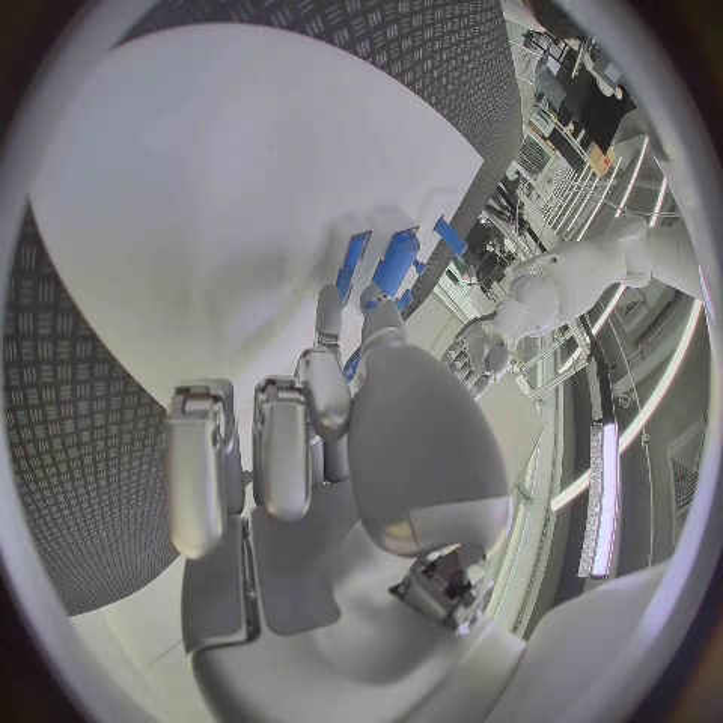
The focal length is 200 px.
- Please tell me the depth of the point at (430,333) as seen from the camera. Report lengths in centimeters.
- Maybe 115.4 cm.
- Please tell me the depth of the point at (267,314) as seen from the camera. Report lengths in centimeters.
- Maybe 10.8 cm.
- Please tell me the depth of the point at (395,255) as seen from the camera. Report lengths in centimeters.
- Maybe 12.8 cm.
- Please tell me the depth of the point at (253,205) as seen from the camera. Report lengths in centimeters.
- Maybe 6.2 cm.
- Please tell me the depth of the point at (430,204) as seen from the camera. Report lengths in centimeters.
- Maybe 17.0 cm.
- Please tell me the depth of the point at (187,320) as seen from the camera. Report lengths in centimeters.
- Maybe 6.8 cm.
